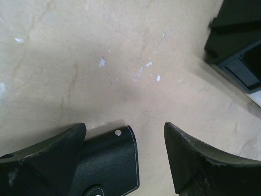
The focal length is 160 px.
1. camera-to-point (x=75, y=174) minus camera-to-point (x=10, y=183)? (in meters)
0.078 meters
2. If I'm looking through this camera, how far away is the card holder at (x=108, y=163)? (in meters)
0.149 meters
3. Can you tell me which is farther away, point (x=249, y=107) or point (x=96, y=66)?
Point (x=249, y=107)
4. Compute the depth of point (x=216, y=96) in camera coordinates. (in meters)
0.259 meters
5. How far apart, point to point, are point (x=10, y=183) and the card holder at (x=108, y=163)? (in meters)
0.099 meters
6. Tell me the distance from the viewpoint to point (x=113, y=54). (in meters)
0.151 meters
7. Kindly provide the distance between point (x=96, y=66) and point (x=216, y=96). (in meters)
0.206 meters
